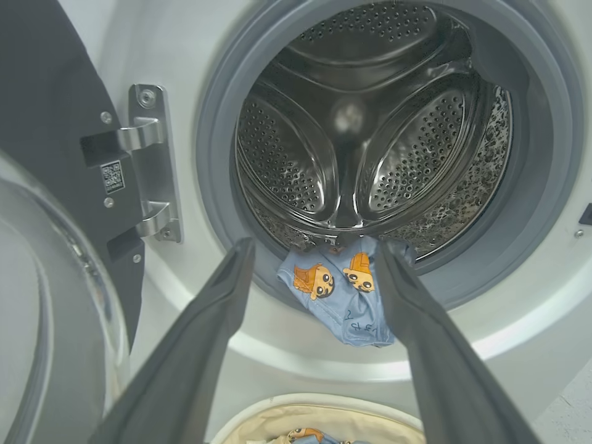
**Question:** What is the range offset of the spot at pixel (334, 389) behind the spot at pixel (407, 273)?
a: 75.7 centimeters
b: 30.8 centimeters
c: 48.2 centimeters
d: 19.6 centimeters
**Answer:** b

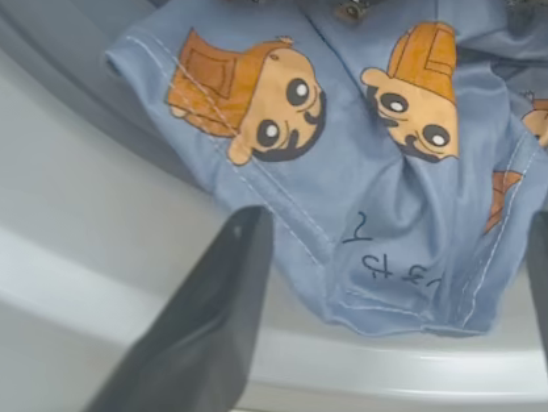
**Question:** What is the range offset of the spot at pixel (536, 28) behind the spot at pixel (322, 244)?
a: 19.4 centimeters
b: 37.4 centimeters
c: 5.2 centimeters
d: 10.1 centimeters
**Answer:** c

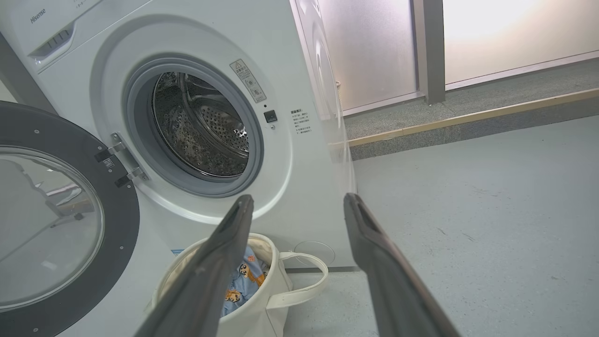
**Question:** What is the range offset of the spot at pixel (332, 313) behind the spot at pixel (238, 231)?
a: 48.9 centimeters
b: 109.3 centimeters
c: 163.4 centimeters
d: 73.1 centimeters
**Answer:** a

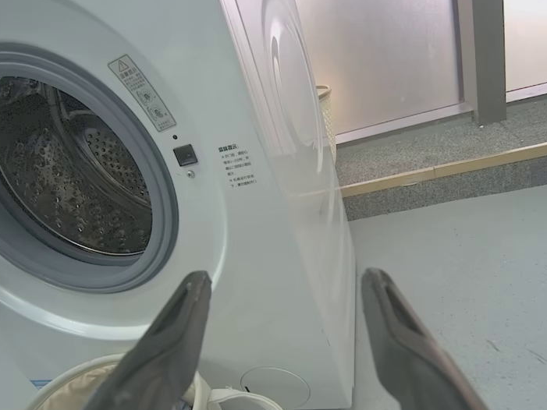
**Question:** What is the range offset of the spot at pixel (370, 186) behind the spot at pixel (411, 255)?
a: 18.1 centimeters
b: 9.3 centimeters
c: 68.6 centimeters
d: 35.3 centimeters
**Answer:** a

